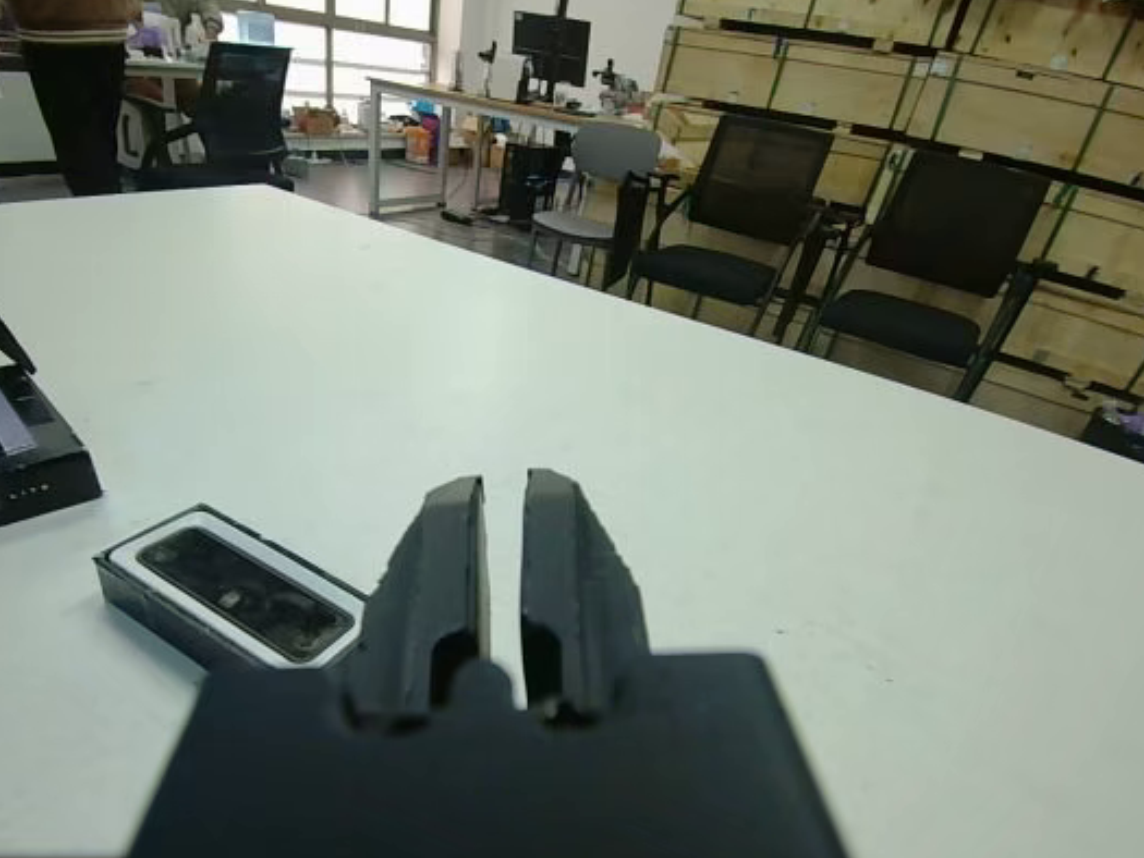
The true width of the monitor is 1.2 feet.
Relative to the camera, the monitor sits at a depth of 10.5 feet.
